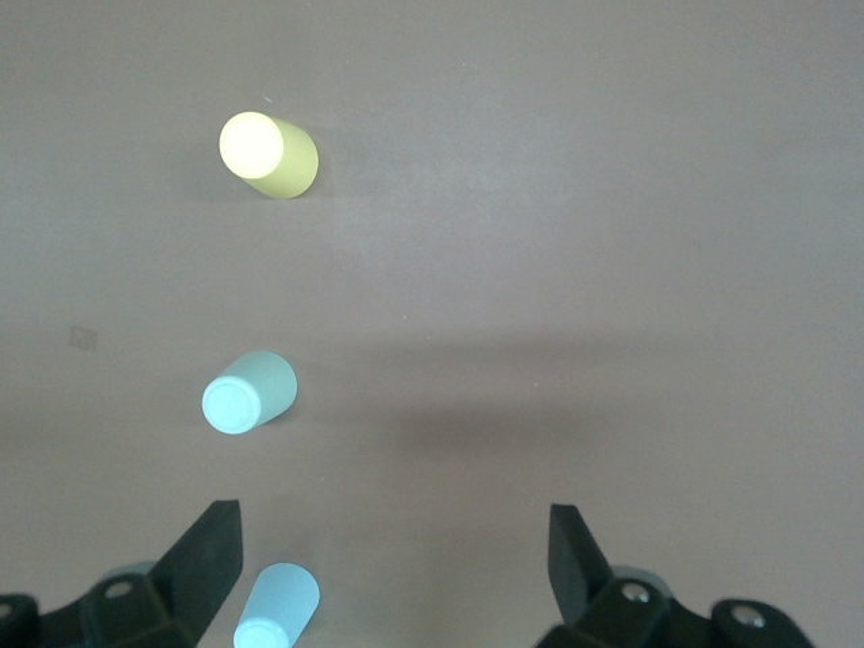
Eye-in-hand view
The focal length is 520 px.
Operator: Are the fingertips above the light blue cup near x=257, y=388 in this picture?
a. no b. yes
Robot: a
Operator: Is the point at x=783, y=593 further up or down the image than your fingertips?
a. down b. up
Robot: a
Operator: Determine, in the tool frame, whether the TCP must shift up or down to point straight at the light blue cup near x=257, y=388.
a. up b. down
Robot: b
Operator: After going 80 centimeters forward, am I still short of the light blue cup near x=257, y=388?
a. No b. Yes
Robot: a
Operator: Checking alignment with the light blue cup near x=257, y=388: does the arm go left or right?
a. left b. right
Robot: a
